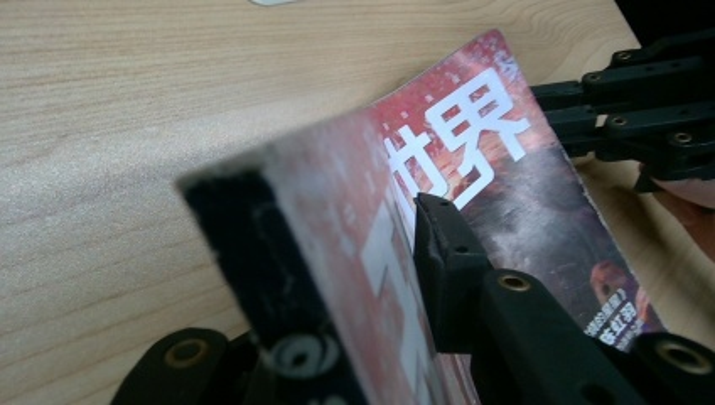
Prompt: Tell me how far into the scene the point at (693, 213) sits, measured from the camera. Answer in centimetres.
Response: 22.0

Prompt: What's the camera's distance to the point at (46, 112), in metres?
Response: 0.101

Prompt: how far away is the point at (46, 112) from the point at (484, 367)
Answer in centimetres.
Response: 12.9

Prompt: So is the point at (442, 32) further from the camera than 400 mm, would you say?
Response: No

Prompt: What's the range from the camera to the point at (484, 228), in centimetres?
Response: 14.5

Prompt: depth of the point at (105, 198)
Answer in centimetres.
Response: 10.2

